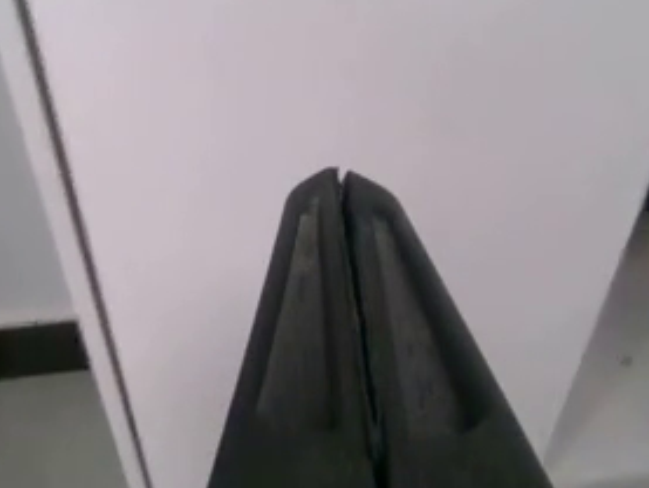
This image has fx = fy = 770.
What depth does the camera see pixel (427,48) at?
[1] 24in
[2] 11in
Answer: [2]
please estimate depth for pixel (221,392)
[1] 33in
[2] 17in
[3] 66in
Answer: [2]
I want to know how far pixel (525,324) is from the camera.
[1] 23in
[2] 16in
Answer: [2]
Which is closer to the camera if you compare pixel (144,146) and pixel (3,26)?
[1] pixel (144,146)
[2] pixel (3,26)
Answer: [2]
